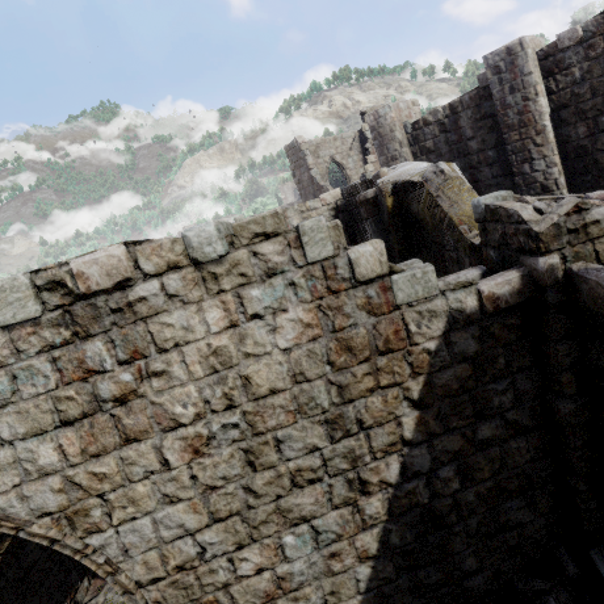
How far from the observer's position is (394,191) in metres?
8.83

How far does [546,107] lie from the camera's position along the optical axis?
1105cm

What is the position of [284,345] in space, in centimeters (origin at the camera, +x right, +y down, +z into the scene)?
(-19, 49, 485)

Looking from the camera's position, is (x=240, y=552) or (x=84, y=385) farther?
(x=240, y=552)

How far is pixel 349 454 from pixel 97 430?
2.83 metres

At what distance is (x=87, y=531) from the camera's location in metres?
4.98

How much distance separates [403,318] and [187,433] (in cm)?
278

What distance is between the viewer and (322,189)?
947 inches

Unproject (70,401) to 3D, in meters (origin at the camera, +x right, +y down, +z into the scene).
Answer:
(-2.44, 1.04, 4.72)

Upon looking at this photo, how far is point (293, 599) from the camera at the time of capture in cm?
545

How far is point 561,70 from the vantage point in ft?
34.8

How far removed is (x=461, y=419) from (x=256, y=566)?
305 centimetres

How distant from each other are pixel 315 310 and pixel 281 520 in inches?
101

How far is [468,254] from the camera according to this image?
6.92m

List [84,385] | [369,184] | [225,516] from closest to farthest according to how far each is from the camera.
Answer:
1. [84,385]
2. [225,516]
3. [369,184]

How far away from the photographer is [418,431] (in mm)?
5192

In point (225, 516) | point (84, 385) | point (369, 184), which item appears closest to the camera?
point (84, 385)

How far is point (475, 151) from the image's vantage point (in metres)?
13.3

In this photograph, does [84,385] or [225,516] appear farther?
[225,516]

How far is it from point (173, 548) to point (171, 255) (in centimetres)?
337

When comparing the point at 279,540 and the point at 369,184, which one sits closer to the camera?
the point at 279,540

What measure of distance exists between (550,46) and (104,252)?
41.0ft

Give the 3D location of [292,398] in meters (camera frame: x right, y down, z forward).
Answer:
(-0.10, 1.10, 4.93)
